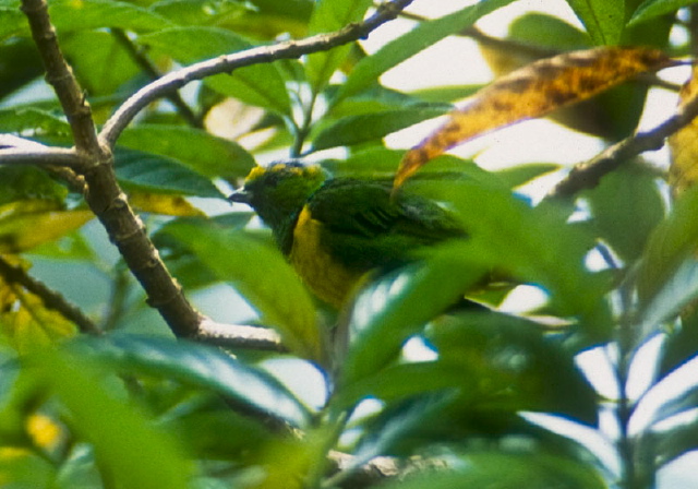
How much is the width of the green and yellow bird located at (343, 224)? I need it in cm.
about 4.8 cm
